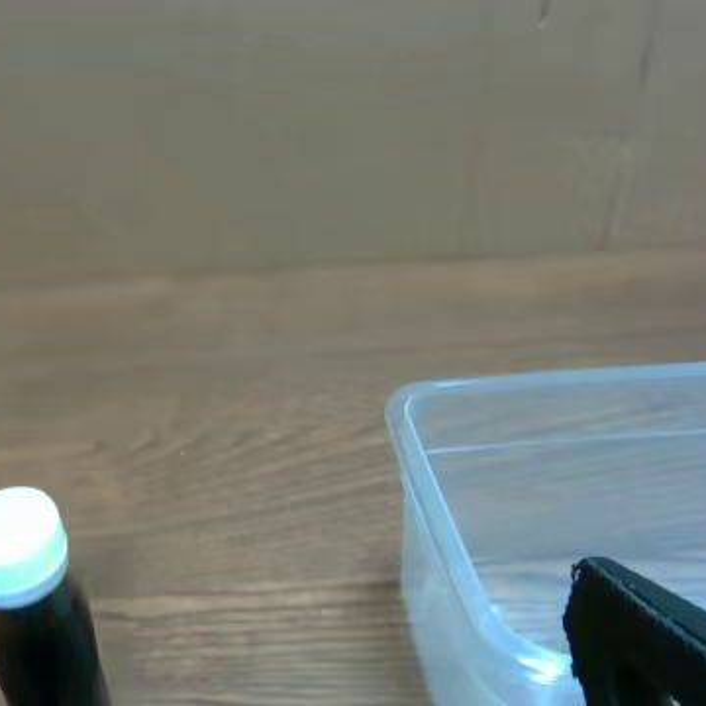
Query: Should you shift left or right to be lined up with the bottle @ [12, 532]?
Result: left
Query: Should you shift left or right to be lined up with the container @ [697, 469]?
Result: right
Query: Determine the axial distance between the fingertips and the container @ [697, 469]. Answer in centimeters. Roughly is fine.
Result: 16
Query: Along the approach axis, how far is the bottle @ [12, 532] ahead of the jaws, in centimeters? Roughly is fine.
Result: 7
